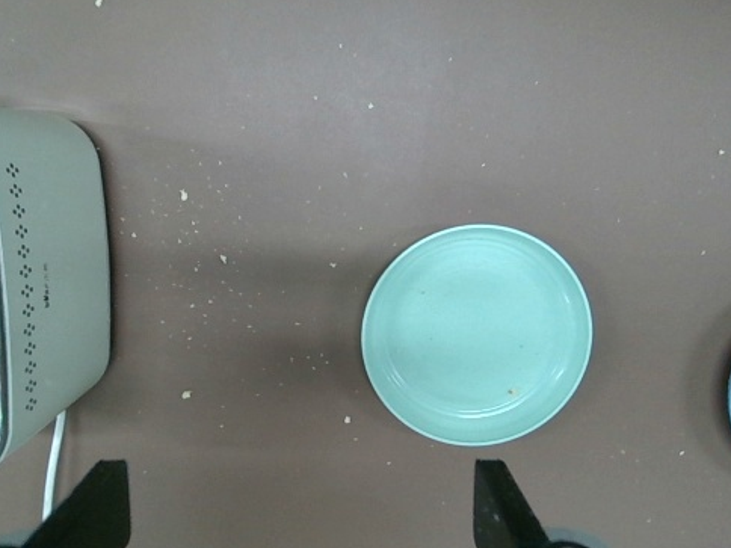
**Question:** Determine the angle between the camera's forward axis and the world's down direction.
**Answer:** 11 deg

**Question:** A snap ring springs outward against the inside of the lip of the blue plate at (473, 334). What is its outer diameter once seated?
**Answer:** 185 mm

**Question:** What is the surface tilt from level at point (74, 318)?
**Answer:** 89 deg

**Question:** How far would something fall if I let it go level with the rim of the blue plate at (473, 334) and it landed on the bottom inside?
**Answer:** 13 mm

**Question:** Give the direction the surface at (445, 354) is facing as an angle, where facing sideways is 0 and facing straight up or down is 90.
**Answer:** 88 deg

